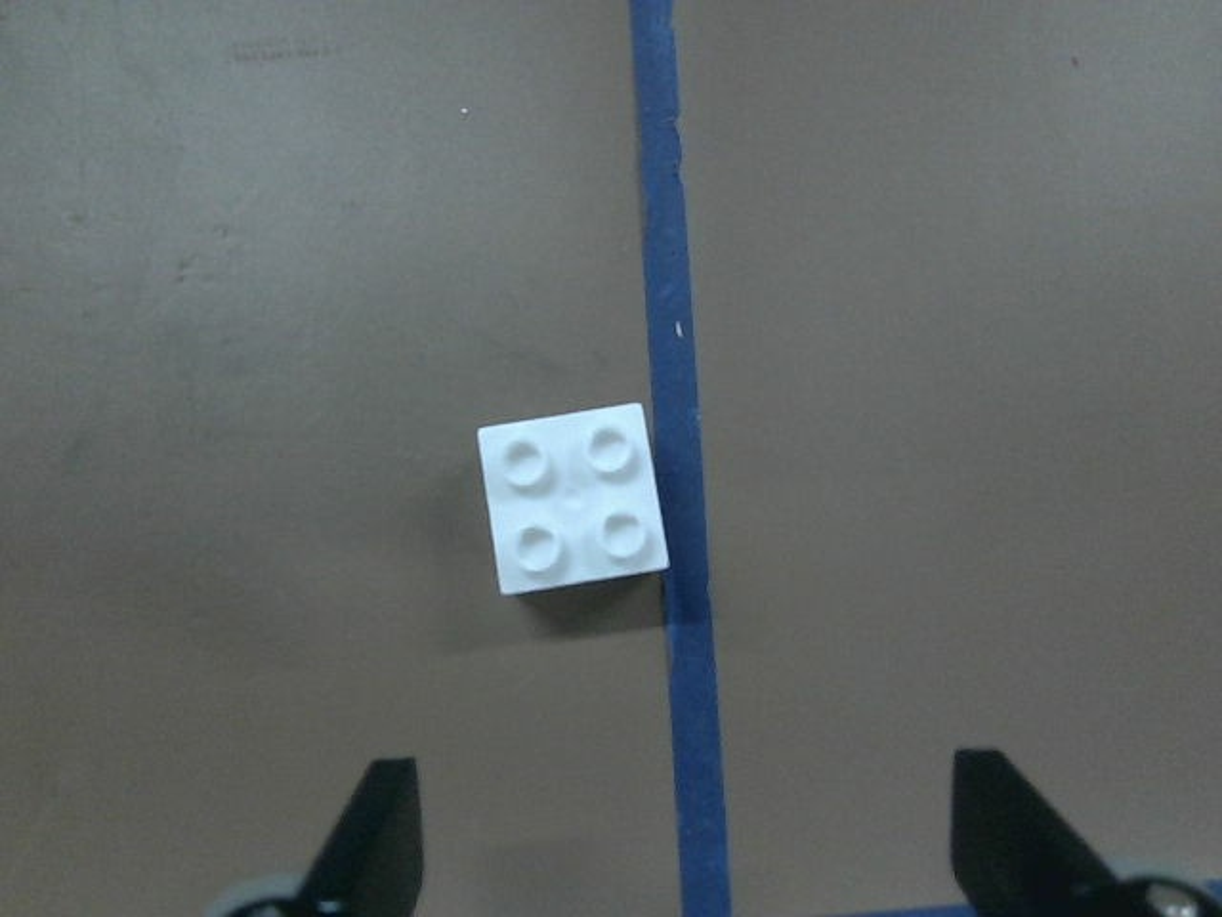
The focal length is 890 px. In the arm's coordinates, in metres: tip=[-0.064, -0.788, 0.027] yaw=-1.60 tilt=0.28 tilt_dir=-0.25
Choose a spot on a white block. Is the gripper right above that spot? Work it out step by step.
White block: at (569, 491)
Going straight down, the gripper lands at: (668, 759)
Error right in the image: about -0.019 m
Error up in the image: about 0.052 m
Image right, in the arm's axes = (cos(yaw), sin(yaw)) = (cos(-1.60), sin(-1.60)) = (-0.029, -1.000)
Image up, in the arm's axes = (-sin(yaw), cos(yaw)) = (1.000, -0.029)
Move = error right * image right + error up * image up = -0.019 * (-0.029, -1.000) + 0.052 * (1.000, -0.029) = (0.053, 0.017) m
Goal = tip + move = (-0.064, -0.788) + (0.053, 0.017) = (-0.011, -0.771) m
Length of the move = sqrt(0.053^2 + 0.017^2) = 0.056 m
Lined up (within 0.02 m)? 0.056 >= 0.02, so no
